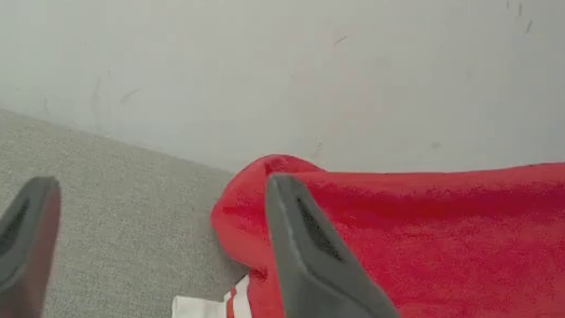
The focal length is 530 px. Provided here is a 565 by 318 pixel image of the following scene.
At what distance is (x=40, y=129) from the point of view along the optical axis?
1.377 feet

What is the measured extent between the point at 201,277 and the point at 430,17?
0.390 metres

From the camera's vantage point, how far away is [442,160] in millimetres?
657

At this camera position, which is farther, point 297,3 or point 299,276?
point 297,3

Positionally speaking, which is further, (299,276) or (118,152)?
(118,152)

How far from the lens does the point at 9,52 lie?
21.27 inches

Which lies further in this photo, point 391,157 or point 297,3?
point 391,157

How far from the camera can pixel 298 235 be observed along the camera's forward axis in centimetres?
8.9

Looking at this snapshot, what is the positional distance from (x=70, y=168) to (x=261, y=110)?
271 millimetres

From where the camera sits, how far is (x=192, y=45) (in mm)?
561

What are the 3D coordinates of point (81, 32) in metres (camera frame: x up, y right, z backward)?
(0.135, -0.215, -0.540)

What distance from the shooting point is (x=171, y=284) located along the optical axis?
1.001 ft

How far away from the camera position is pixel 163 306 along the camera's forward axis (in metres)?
0.287

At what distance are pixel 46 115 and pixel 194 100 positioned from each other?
0.173m

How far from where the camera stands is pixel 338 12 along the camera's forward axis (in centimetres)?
56.2

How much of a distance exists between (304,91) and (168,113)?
154 mm

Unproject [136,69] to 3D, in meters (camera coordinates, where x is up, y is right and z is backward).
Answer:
(0.098, -0.160, -0.567)

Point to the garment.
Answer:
(520,300)
